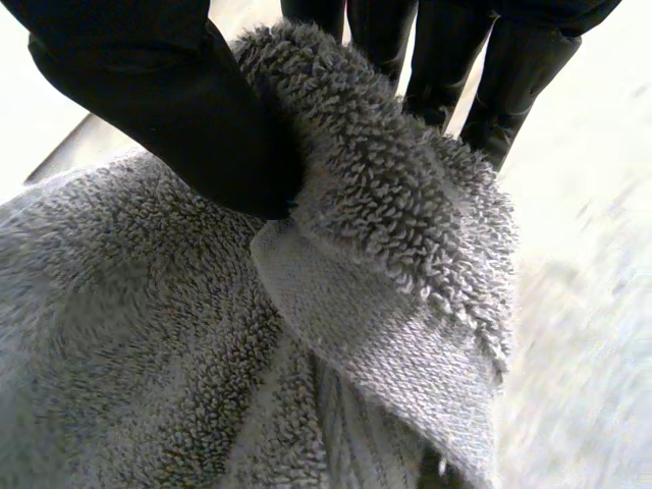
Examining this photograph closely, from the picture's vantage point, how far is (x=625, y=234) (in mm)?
581

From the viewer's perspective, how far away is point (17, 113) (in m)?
0.87

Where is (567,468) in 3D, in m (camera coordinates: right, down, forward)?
(0.333, 0.308, 0.538)

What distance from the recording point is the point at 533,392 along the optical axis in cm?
56.5

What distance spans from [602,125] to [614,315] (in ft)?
0.96

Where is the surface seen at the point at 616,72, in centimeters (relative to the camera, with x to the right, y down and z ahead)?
(46.7, -26.7, 63.1)

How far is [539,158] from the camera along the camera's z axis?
63.0 centimetres

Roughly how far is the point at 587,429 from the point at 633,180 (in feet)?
1.20

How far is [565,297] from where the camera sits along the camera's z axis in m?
0.58

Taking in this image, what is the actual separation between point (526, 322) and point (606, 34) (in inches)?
19.26

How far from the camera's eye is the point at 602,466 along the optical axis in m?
0.53

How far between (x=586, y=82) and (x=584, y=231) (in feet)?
0.81

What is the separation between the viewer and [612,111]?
0.62 m

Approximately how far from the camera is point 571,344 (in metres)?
0.57

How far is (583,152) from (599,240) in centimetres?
14.1

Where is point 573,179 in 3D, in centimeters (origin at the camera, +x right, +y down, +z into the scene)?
(38.5, -9.4, 61.2)

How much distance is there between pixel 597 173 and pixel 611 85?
0.15 metres

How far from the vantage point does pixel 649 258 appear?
1.862 feet
